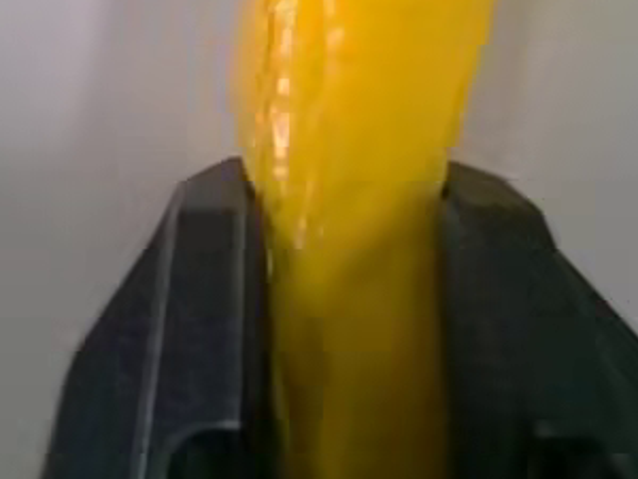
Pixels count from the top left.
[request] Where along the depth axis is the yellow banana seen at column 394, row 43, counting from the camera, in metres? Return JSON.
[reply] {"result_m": 0.079}
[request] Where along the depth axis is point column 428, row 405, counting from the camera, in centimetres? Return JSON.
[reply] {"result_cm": 7.6}
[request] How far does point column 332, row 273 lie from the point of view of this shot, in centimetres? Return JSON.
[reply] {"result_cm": 7.6}
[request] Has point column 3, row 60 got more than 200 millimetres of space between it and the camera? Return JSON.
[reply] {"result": false}
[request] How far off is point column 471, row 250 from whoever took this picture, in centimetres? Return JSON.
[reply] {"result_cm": 7.3}
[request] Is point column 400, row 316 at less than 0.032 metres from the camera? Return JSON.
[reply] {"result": false}
